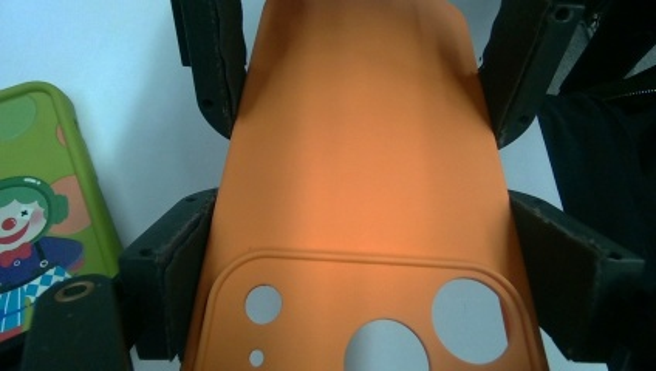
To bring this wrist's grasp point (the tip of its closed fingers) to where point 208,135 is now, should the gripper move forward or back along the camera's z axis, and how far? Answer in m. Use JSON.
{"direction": "forward", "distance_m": 0.076}

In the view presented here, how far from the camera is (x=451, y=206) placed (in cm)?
7.9

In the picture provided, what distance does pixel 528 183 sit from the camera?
194mm

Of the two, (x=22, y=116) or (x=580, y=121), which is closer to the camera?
(x=22, y=116)

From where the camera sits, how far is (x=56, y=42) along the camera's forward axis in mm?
209

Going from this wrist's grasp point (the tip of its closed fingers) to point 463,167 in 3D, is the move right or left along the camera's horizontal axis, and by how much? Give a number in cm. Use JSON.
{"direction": "right", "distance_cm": 2.4}

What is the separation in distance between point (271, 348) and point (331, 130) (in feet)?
0.17

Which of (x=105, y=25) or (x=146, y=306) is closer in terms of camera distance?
(x=146, y=306)

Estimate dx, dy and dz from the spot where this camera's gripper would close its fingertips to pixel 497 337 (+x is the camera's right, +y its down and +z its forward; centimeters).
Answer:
(7.0, 6.4, 4.4)

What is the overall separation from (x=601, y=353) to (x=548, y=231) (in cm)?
2.3

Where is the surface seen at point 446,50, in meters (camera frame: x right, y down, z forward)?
(0.036, -0.042, 0.103)

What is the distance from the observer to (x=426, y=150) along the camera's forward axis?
0.280ft

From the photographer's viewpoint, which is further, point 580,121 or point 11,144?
point 580,121

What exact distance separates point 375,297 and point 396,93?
5.6cm

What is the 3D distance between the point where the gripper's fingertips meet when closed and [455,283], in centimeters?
8.6

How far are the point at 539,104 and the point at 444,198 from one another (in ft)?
0.15

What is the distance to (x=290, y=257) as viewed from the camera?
7.1 cm

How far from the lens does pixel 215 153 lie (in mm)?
185

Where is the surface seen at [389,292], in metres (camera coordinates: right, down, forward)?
(0.012, 0.022, 0.069)

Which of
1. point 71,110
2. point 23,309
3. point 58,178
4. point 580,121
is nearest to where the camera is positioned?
point 23,309

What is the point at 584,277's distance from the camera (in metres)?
0.06

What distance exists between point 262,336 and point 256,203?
0.03m

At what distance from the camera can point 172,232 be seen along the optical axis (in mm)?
67

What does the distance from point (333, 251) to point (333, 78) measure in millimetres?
50

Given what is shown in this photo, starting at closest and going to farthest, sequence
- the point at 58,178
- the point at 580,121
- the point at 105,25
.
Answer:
the point at 58,178 → the point at 105,25 → the point at 580,121

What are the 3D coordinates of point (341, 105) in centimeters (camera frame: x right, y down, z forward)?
(0.3, -2.2, 9.1)

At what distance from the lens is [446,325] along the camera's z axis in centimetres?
15.8
